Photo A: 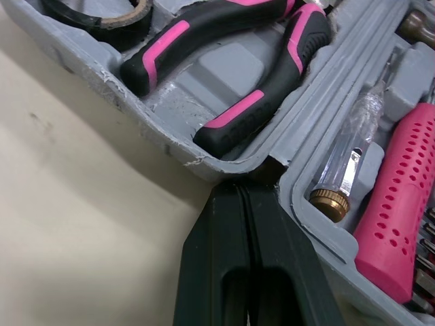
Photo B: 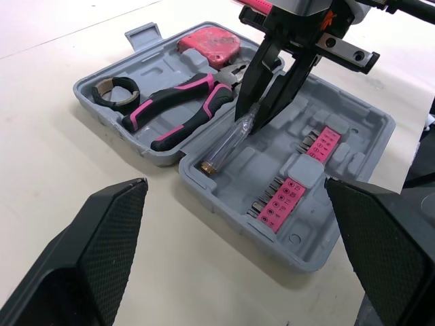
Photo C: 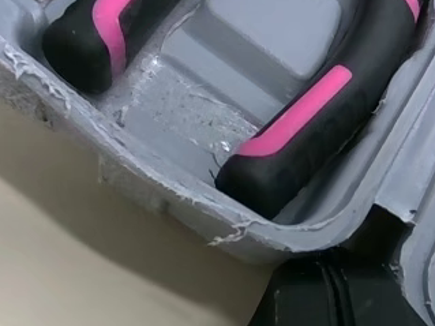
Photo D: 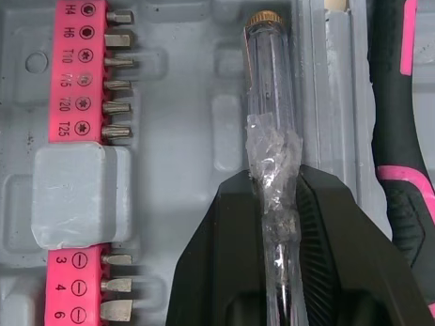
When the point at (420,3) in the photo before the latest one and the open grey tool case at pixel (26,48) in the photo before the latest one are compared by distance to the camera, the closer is the open grey tool case at pixel (26,48) in the photo before the latest one.
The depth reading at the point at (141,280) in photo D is 4.6 inches.
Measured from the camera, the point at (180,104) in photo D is 4.7 inches away.
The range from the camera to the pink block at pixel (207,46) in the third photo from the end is 11.6 inches.
